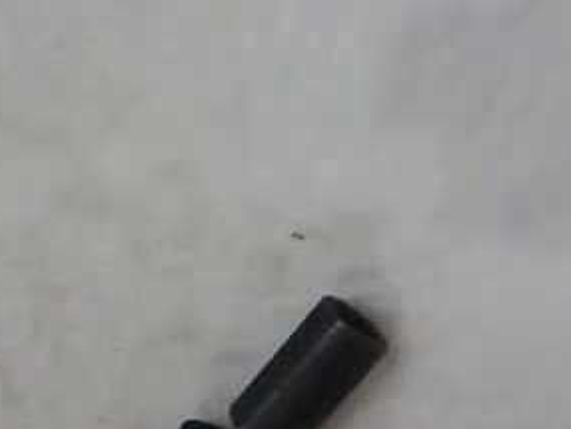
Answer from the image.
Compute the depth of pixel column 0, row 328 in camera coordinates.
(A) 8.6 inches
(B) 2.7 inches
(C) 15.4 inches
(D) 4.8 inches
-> A
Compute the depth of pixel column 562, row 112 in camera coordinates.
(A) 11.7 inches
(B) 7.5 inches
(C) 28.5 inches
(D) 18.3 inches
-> B
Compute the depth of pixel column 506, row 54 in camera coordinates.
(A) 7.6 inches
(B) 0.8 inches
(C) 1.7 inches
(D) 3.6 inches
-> A
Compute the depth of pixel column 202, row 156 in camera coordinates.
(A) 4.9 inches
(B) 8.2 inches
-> B
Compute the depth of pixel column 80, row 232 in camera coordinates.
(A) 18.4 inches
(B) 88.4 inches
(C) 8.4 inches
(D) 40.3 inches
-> C
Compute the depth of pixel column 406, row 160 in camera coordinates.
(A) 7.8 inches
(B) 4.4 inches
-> A
